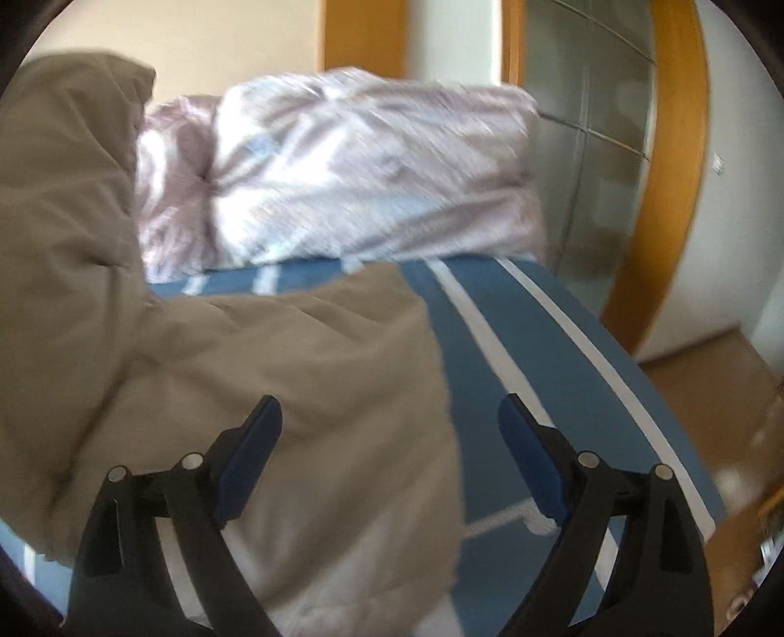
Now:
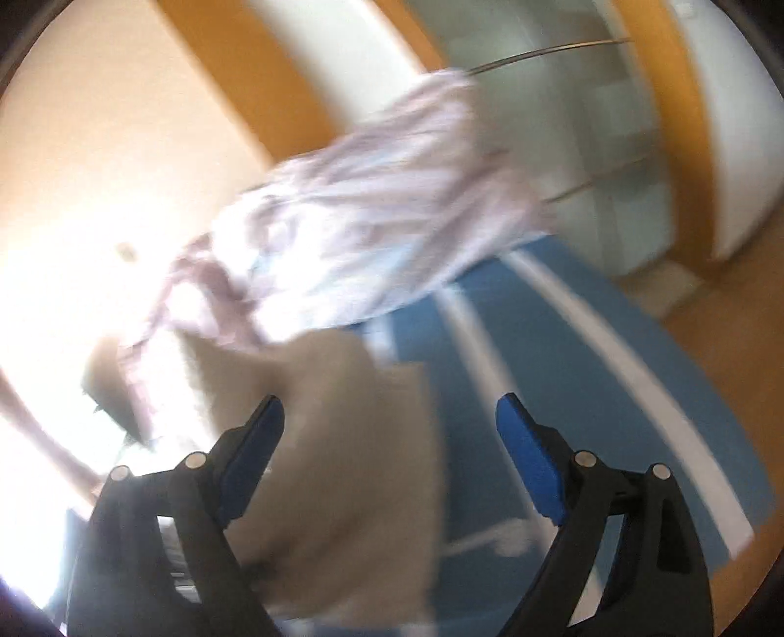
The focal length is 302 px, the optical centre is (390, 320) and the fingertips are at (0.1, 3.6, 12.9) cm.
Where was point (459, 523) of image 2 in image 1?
[476, 503]
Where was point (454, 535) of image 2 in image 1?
[473, 516]
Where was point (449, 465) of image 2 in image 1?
[462, 449]
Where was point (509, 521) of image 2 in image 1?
[531, 498]
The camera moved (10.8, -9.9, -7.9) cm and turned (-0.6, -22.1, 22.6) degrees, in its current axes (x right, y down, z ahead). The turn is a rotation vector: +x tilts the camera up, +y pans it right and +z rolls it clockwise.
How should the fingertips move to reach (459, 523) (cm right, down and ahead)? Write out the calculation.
In image 1: (476, 503)
Lens distortion: large, but it mostly cancels out here
With the camera's turn undone = (476, 503) rotated by (0.6, 22.1, -22.6) degrees = (712, 462)
Shift in x = 712 - 459 = 253 px
Pixels from centre = 712 - 390 = 322 px
Depth = (focal length * move right - pixels from centre * move ahead) / shift = (302 * 10.8 - 322 * (-7.9)) / 253 = (3261.6 - (-2543.8)) / 253 = 5805.4 / 253 = 22.9 cm
Right of the camera: about 6.4 cm
Down from the camera: about 18.8 cm
From the fingertips = (right, down, depth) - fingertips = (6.4, 18.8, 22.9) - (0.1, 3.6, 12.9) = (6.3, 15.2, 10.0) cm
Is that point where the fingertips would close? no
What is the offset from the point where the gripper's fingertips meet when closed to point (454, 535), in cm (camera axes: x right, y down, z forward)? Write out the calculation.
In image 1: (473, 516)
Lens distortion: large, but it mostly cancels out here
With the camera's turn undone = (473, 516) rotated by (0.6, 22.1, -22.6) degrees = (715, 479)
Shift in x = 715 - 454 = 261 px
Pixels from centre = 715 - 390 = 325 px
Depth = (focal length * move right - pixels from centre * move ahead) / shift = (302 * 10.8 - 325 * (-7.9)) / 261 = (3261.6 - (-2567.5)) / 261 = 5829.1 / 261 = 22.3 cm
Right of the camera: about 6.0 cm
Down from the camera: about 19.9 cm
From the fingertips = (right, down, depth) - fingertips = (6.0, 19.9, 22.3) - (0.1, 3.6, 12.9) = (5.9, 16.3, 9.4) cm
Is that point where the fingertips would close? no
